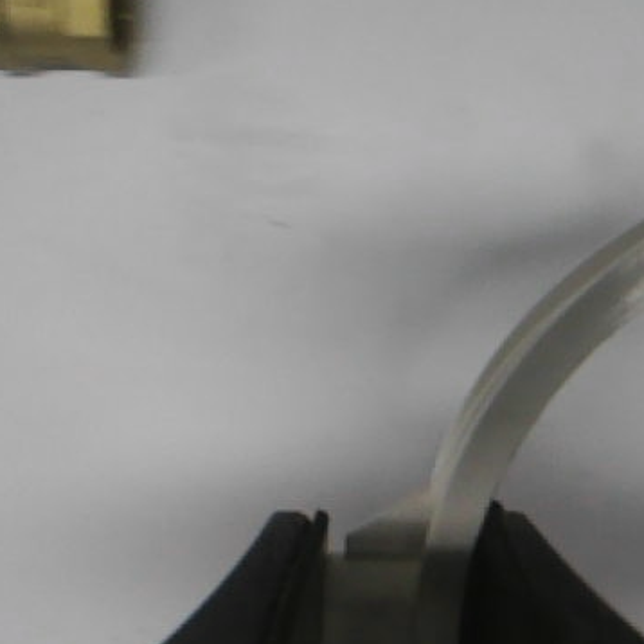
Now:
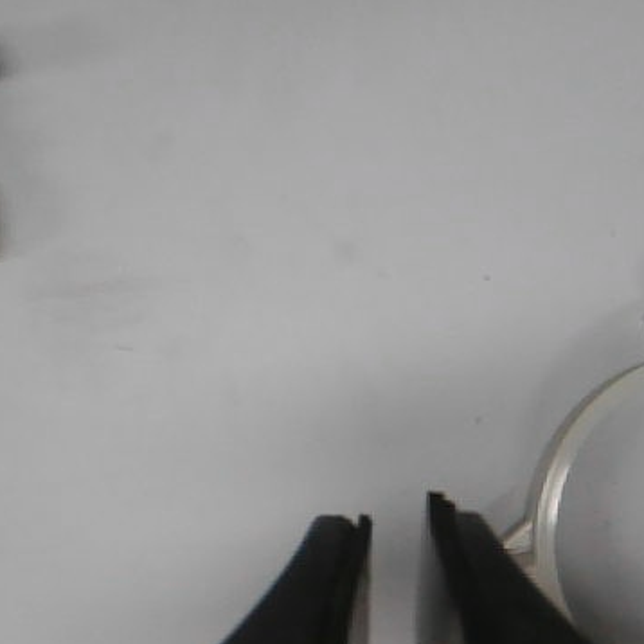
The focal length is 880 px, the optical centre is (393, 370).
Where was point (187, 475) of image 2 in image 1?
[339, 400]
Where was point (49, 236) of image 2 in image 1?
[212, 56]
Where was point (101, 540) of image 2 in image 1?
[221, 458]
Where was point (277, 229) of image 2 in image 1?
[510, 104]
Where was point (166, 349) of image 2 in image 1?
[339, 236]
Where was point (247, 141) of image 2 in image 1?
out of view
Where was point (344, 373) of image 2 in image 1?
hidden
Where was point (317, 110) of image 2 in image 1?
out of view
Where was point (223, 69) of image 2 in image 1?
out of view
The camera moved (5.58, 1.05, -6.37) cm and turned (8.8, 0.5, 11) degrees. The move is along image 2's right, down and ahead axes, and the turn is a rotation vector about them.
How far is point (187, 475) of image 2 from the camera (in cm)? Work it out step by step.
Match in image 1: (339, 400)
Lens distortion: small
Without the rotation = (339, 400) rotated by (-8.8, -0.5, -11) degrees = (350, 547)
Parallax in x = 350 - 187 = 163 px
Pixels from centre = 350 - 393 = -43 px
Depth = (focal length × move right - pixels from centre × move ahead) / parallax = (880 × 5.58 - (-43) × (-6.37)) / 163 = (4910.4 - 273.91) / 163 = 4636.49 / 163 = 28.4 cm
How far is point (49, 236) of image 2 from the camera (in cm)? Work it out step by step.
Match in image 1: (212, 56)
Lens distortion: small
Without the rotation = (212, 56) rotated by (-8.8, -0.5, -11) degrees = (169, 239)
Parallax in x = 169 - 49 = 120 px
Pixels from centre = 169 - 393 = -224 px
Depth = (focal length × move right - pixels from centre × move ahead) / parallax = (880 × 5.58 - (-224) × (-6.37)) / 120 = (4910.4 - 1426.88) / 120 = 3483.52 / 120 = 29.0 cm
